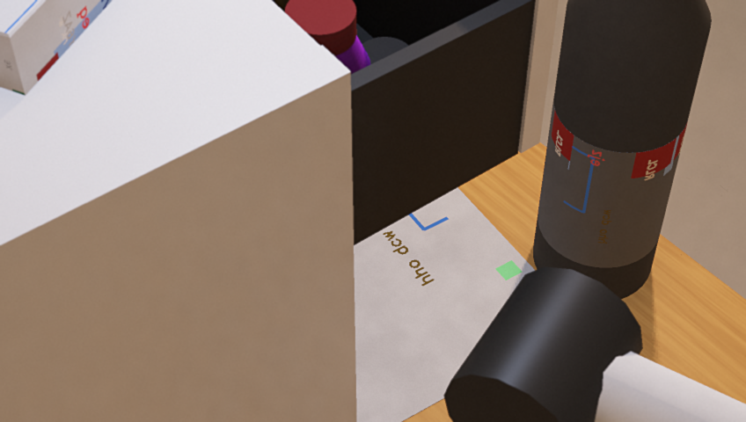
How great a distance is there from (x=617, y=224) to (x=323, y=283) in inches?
15.13

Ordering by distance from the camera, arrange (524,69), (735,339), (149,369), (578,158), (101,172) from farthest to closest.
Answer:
(735,339), (578,158), (524,69), (149,369), (101,172)

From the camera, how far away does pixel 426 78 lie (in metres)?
0.561

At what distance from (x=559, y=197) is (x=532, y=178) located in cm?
14.0

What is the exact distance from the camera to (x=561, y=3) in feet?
7.491

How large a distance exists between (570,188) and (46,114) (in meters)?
0.486

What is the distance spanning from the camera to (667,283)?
3.179ft

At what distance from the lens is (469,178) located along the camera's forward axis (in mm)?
632

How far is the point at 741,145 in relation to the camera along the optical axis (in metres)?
2.054

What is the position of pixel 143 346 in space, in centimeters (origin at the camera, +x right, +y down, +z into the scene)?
(-8.7, 5.2, 50.6)

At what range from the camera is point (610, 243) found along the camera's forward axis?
90.6 cm

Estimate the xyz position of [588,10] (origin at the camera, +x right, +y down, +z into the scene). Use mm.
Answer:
(129, -119, 792)

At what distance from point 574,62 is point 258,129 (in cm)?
38.9

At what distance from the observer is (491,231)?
1.001 metres

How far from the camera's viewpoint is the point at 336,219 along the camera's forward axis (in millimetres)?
532

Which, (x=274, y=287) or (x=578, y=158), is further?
(x=578, y=158)

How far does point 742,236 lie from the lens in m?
1.931

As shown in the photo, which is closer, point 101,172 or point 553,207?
point 101,172

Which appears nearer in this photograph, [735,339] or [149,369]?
[149,369]

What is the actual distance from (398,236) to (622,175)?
0.672 feet

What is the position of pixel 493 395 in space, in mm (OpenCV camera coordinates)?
(43, 65, 471)

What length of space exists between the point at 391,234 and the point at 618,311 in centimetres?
51.8

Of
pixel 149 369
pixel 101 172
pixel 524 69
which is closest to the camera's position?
pixel 101 172
